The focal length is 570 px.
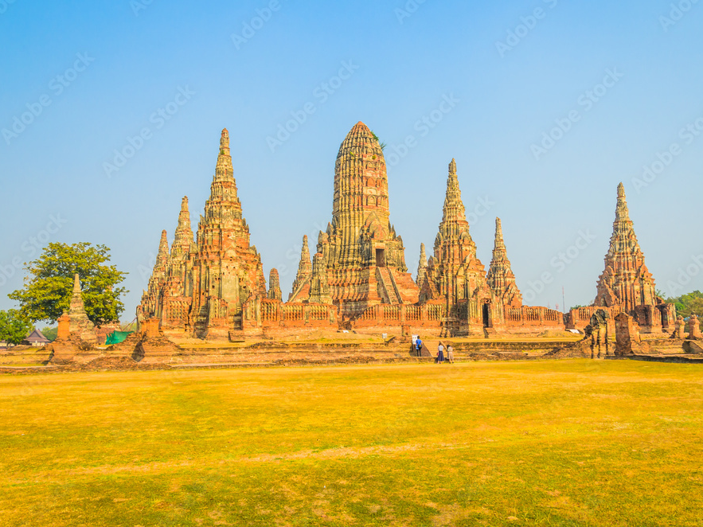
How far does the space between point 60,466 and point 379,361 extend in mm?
19412

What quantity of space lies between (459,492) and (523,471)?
1145 mm

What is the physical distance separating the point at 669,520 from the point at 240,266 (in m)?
44.7

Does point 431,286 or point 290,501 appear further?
point 431,286

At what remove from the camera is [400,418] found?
1035 centimetres

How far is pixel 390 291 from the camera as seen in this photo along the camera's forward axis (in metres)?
55.7

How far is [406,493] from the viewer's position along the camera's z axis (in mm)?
6048

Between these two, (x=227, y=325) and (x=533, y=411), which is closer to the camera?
(x=533, y=411)

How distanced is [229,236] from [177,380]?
30997 mm

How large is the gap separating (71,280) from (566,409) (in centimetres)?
3997

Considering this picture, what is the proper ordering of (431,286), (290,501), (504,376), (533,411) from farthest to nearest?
(431,286) → (504,376) → (533,411) → (290,501)

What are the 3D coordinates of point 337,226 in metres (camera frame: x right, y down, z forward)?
(-1.45, -3.99, 61.58)

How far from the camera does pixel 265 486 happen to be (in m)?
6.40

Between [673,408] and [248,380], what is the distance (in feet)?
38.0

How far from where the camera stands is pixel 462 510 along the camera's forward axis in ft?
18.2

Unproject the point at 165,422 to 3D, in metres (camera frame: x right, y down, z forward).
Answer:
(-3.35, 2.86, 10.31)

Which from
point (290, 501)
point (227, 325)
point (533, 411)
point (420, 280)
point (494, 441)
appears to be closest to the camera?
point (290, 501)

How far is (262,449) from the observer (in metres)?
8.14

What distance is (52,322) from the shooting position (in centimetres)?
4198

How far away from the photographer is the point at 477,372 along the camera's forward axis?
1993 cm

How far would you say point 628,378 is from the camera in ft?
55.2

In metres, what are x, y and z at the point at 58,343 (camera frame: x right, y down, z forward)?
(-13.13, 3.59, 25.74)
